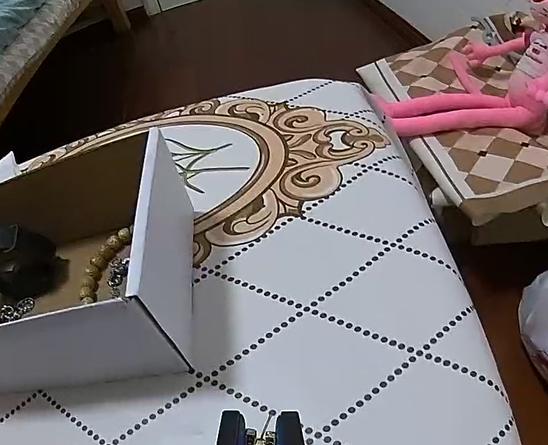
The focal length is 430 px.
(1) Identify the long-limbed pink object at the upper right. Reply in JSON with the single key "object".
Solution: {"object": "plush toy"}
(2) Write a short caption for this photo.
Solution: Open box on a patterned tabletop
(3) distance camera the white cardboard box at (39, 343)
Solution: 17.3 cm
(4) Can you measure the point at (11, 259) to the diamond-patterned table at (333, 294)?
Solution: 20.4 cm
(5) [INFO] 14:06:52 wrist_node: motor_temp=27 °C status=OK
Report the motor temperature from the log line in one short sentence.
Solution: The motor temperature is 27 °C.
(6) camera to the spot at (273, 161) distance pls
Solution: 31.1 cm
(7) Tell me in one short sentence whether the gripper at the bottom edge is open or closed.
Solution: The gripper looks slightly open, with a small gap between its two dark fingers.
